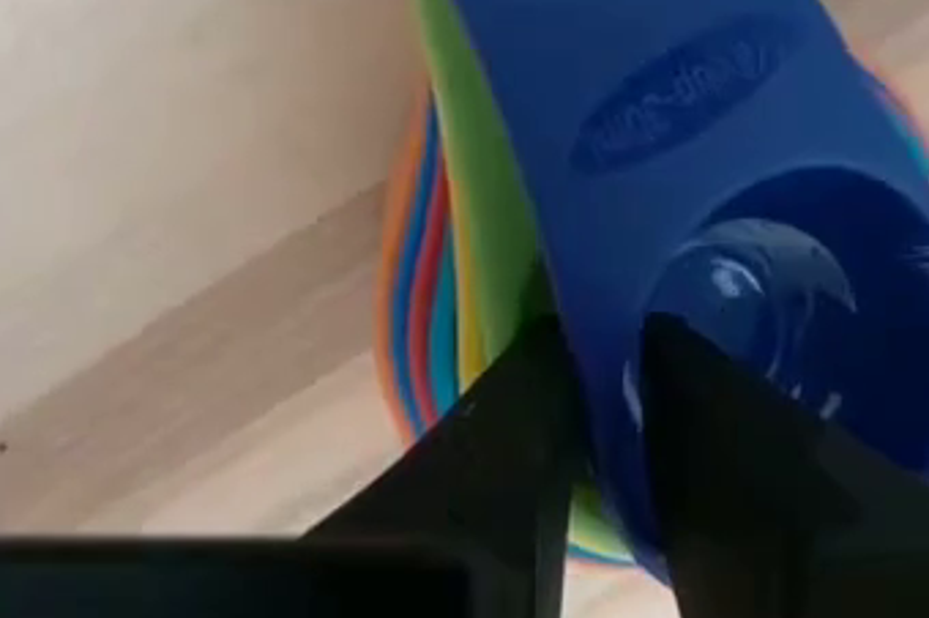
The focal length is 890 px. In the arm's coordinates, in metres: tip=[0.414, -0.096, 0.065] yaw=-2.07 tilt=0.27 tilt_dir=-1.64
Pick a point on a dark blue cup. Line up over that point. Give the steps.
Dark blue cup: at (758, 220)
Spot straight below the gripper: (492, 206)
Error right in the image ≈ 0.020 m
Error up in the image ≈ 0.014 m
Image right, in the arm's axes = (cos(yaw), sin(yaw)) = (cos(-2.07), sin(-2.07)) = (-0.479, -0.878)
Image up, in the arm's axes = (-sin(yaw), cos(yaw)) = (0.878, -0.479)
Move = error right × image right + error up × image up = 0.020 × (-0.479, -0.878) + 0.014 × (0.878, -0.479) = (0.003, -0.024) m
Target = tip + move = (0.414, -0.096) + (0.003, -0.024) = (0.417, -0.120) m
Distance to move = √(0.003² + (-0.024)²) = 0.024 m
Lined up already (within 0.02 m)? 0.024 ≥ 0.02, so no
